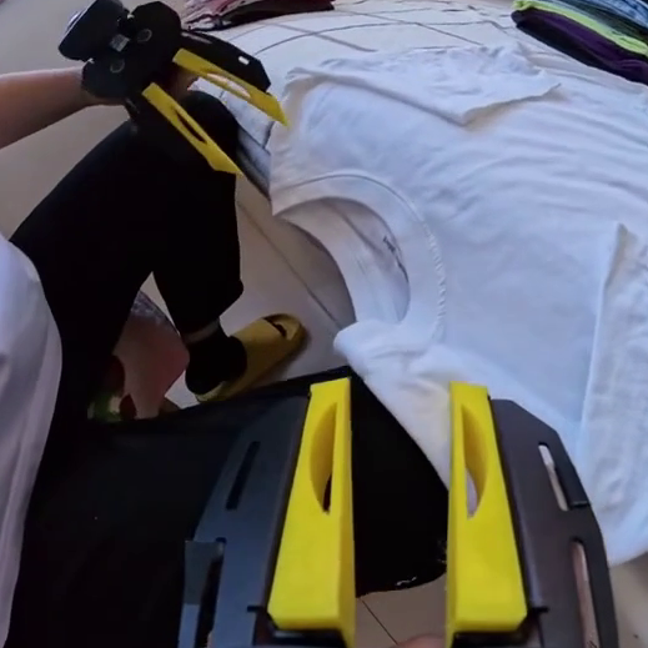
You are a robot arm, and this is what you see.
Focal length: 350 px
Query: I need to know which is nearer the camera, point [319, 416] or point [355, 179].
Result: Between point [319, 416] and point [355, 179], the lens is nearest to point [319, 416].
Query: Find the real distance, not the image one, between point [412, 204] and point [355, 179]. (Unit: inches)
Result: The real-world distance between point [412, 204] and point [355, 179] is approximately 2.4 inches.
Query: Looking at this photo, what's the depth of point [638, 222] (inches)?
Result: The distance between the camera and point [638, 222] comes out to 7.0 inches.
Query: Give the 3D distance separating point [185, 362] and point [643, 568]. (Unit: inches)
Result: Measured point to point, point [185, 362] and point [643, 568] are 25.0 inches apart.
Query: Estimate the camera's range to point [185, 362]. (Unit: inches)
Result: The distance from the camera to point [185, 362] is 22.6 inches.
Query: What's the depth of point [412, 204] in this frame (inches)?
Result: Point [412, 204] is at a depth of 9.5 inches.
Query: Estimate how far from the lens point [546, 226] is. (Unit: inches)
Result: The camera is separated from point [546, 226] by 7.4 inches.
